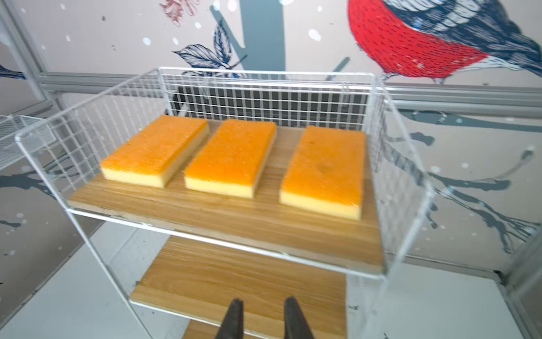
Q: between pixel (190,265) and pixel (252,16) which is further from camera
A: pixel (252,16)
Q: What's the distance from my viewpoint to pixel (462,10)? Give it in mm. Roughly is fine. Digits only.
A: 385
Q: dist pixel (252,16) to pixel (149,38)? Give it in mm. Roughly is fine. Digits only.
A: 237
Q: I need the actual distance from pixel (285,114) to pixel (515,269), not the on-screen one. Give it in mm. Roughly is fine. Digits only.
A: 657
